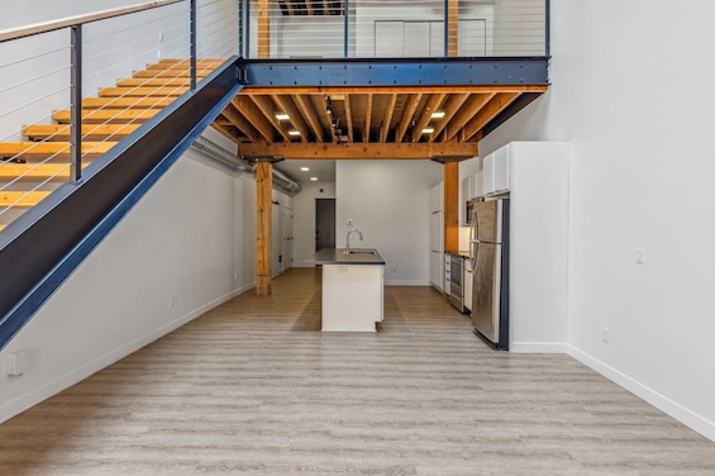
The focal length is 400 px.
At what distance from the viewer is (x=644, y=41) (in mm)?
3104

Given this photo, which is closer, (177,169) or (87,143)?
(87,143)

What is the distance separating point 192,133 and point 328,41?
556 centimetres

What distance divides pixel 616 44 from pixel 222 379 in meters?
4.37

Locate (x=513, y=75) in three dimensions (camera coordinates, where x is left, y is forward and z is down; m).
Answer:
(-1.75, 4.57, -1.84)

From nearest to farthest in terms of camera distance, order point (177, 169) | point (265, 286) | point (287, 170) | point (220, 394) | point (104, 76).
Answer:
point (220, 394)
point (104, 76)
point (177, 169)
point (265, 286)
point (287, 170)

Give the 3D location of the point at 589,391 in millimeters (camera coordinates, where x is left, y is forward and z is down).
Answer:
(-1836, 3246, 1219)

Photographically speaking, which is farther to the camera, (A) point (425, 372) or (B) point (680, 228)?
(A) point (425, 372)

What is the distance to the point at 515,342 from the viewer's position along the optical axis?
14.0 feet

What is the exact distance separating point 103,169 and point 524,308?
3.92 meters

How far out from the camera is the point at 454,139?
732 centimetres

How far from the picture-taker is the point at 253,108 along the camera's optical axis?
563cm

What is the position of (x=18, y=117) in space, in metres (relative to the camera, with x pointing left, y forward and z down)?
(2.52, 2.96, -0.90)

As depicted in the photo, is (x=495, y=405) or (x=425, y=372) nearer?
(x=495, y=405)

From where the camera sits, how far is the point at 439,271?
8.14 meters

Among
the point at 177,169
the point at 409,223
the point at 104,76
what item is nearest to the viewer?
the point at 104,76

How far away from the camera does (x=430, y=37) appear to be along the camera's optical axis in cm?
738

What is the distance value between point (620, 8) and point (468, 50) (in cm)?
421

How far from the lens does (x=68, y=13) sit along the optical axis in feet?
11.2

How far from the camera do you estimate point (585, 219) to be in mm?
3918

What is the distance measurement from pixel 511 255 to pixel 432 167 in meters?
5.30

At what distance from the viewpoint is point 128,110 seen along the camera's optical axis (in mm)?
3264

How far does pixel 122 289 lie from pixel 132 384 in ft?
3.39
